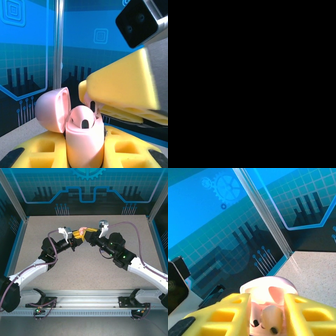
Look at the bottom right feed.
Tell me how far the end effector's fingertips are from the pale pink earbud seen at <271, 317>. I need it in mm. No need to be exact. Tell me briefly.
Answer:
About 11 mm straight-line.
